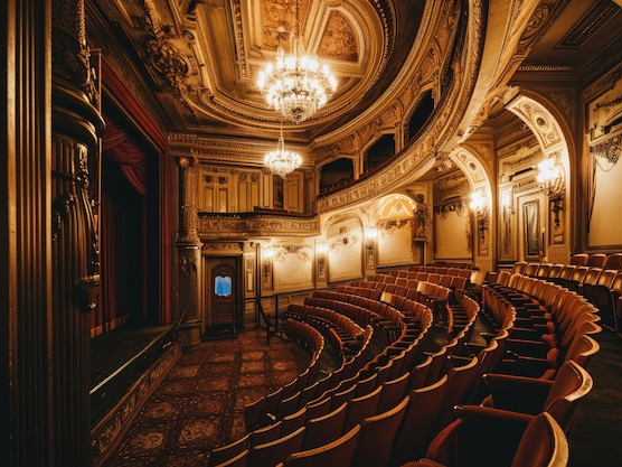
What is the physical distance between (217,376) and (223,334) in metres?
2.00

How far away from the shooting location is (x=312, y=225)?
657 centimetres

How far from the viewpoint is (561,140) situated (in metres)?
3.75

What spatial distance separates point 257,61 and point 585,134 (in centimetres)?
424

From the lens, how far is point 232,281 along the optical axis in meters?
6.06

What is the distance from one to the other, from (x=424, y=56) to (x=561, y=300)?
3.49m

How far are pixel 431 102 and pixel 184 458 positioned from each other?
21.8 ft

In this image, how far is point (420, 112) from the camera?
6.72 metres

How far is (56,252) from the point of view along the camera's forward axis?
82cm

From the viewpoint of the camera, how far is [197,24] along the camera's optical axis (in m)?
3.10

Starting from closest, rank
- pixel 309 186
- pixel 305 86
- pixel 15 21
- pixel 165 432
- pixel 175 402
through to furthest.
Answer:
pixel 15 21 → pixel 165 432 → pixel 175 402 → pixel 305 86 → pixel 309 186

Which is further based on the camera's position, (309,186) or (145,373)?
(309,186)

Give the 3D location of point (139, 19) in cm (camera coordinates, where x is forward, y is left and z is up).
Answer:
(272, 145, 181)

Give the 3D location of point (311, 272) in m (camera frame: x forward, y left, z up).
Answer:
(6.96, -0.02, -0.86)

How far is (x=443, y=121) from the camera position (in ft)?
11.1

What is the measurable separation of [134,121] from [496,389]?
150 inches

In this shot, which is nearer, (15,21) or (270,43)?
(15,21)

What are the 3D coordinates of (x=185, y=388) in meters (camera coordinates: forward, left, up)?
(3.27, 1.28, -1.58)

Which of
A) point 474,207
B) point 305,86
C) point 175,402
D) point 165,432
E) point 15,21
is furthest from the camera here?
point 474,207

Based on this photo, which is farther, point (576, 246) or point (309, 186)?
point (309, 186)

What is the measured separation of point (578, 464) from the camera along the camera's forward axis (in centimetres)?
79

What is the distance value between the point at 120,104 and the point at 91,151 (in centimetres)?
239

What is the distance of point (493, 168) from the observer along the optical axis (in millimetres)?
5470
